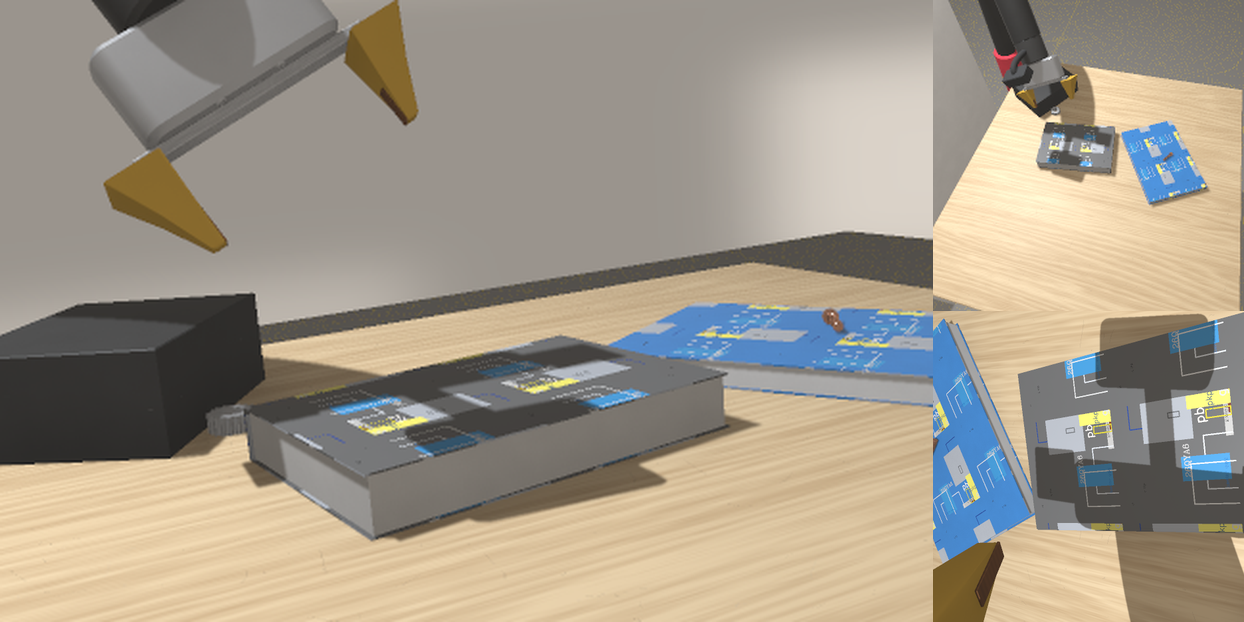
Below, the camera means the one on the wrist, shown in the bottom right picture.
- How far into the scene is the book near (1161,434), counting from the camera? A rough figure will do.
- 9 in.
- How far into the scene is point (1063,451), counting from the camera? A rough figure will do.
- 10 in.
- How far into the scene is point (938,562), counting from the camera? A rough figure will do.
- 16 in.
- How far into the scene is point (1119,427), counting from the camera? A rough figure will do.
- 9 in.
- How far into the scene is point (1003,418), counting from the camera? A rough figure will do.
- 13 in.
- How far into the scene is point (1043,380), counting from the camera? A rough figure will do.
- 11 in.
